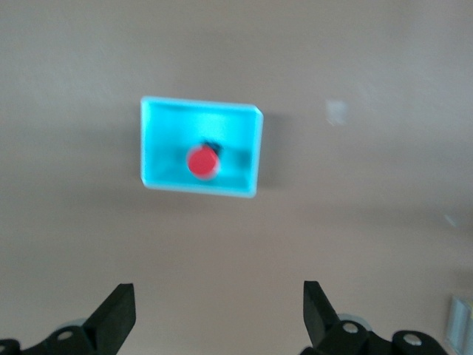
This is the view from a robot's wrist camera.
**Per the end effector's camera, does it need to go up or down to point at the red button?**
up

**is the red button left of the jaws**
yes

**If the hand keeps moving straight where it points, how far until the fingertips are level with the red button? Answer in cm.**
19.0 centimeters

